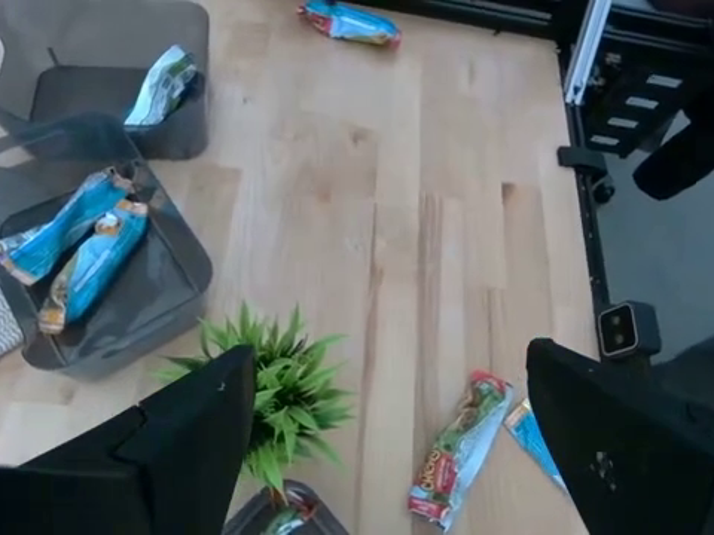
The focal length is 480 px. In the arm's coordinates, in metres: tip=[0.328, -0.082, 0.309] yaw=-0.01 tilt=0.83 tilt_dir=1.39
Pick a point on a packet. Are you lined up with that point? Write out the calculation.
Packet: pixel (466, 439)
Where the gripper would land if it went straight down: (302, 452)
Error right in the image ≈ 0.145 m
Error up in the image ≈ 0.021 m
Image right, in the arm's axes = (cos(yaw), sin(yaw)) = (cos(-0.01), sin(-0.01)) = (1.000, -0.010)
Image up, in the arm's axes = (-sin(yaw), cos(yaw)) = (0.010, 1.000)
Move = error right × image right + error up × image up = 0.145 × (1.000, -0.010) + 0.021 × (0.010, 1.000) = (0.145, 0.020) m
Goal = tip + move = (0.328, -0.082) + (0.145, 0.020) = (0.473, -0.062) m
Length of the move = √(0.145² + 0.020²) = 0.146 m
Lined up (within 0.02 m)? 0.146 ≥ 0.02, so no
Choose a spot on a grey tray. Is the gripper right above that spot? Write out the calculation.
Grey tray: pixel (6, 187)
Where the gripper would land if it went straight down: (302, 452)
Error right in the image ≈ -0.252 m
Error up in the image ≈ 0.214 m
Image right, in the arm's axes = (cos(yaw), sin(yaw)) = (cos(-0.01), sin(-0.01)) = (1.000, -0.010)
Image up, in the arm's axes = (-sin(yaw), cos(yaw)) = (0.010, 1.000)
Move = error right × image right + error up × image up = -0.252 × (1.000, -0.010) + 0.214 × (0.010, 1.000) = (-0.250, 0.217) m
Goal = tip + move = (0.328, -0.082) + (-0.250, 0.217) = (0.078, 0.135) m
Length of the move = √((-0.250)² + 0.217²) = 0.331 m
Lined up (within 0.02 m)? 0.331 ≥ 0.02, so no
